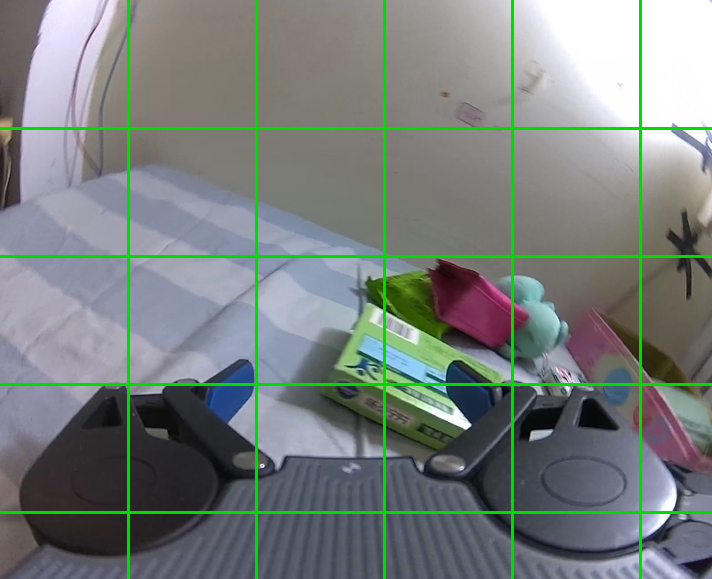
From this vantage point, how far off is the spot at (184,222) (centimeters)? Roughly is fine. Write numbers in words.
thirty-one centimetres
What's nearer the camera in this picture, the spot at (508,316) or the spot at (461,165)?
the spot at (508,316)
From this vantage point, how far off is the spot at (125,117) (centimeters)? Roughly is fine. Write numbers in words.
thirty-eight centimetres
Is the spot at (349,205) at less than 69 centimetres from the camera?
yes
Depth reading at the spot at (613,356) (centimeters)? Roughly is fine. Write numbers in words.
thirty-two centimetres
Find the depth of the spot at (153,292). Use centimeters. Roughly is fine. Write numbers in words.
twenty-one centimetres
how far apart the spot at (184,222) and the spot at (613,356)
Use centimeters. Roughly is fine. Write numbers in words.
fifty-two centimetres
